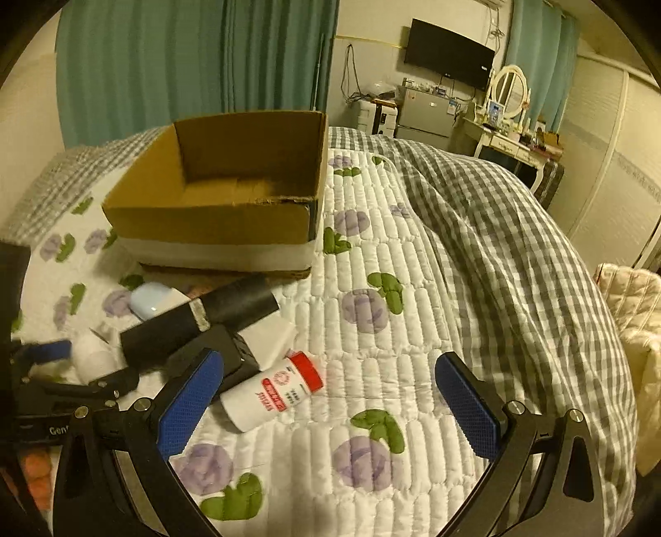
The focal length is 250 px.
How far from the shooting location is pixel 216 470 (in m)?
0.13

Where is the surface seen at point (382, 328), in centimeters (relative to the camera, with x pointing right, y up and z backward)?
(4.8, -4.7, -22.5)

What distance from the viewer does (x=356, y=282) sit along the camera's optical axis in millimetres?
260

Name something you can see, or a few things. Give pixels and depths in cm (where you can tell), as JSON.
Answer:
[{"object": "grey checked blanket", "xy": [496, 248], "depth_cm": 24.8}, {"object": "oval mirror", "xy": [510, 89]}, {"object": "white quilt", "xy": [372, 269], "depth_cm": 26.7}, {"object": "dark television", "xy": [448, 54]}, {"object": "bed", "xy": [413, 331], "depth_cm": 22.0}, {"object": "small fridge", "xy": [426, 112], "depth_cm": 141.4}]

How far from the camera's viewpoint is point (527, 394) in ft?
0.48

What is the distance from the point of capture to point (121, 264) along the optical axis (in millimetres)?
243

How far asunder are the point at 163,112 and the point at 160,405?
1.68 m

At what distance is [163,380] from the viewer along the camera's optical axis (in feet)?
0.56

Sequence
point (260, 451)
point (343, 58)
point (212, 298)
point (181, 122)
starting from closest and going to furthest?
point (260, 451) < point (212, 298) < point (181, 122) < point (343, 58)

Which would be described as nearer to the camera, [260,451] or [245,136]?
[260,451]

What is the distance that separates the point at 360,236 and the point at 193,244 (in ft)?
0.61

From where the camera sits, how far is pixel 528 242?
221 millimetres

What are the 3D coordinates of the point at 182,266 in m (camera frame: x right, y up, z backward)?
(-0.154, 0.012, -0.237)

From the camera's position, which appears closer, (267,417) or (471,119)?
(267,417)

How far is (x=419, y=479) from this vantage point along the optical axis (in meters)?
0.13

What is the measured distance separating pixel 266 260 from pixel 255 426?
0.15 meters

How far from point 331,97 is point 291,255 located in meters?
2.09

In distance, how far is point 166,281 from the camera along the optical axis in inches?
9.73
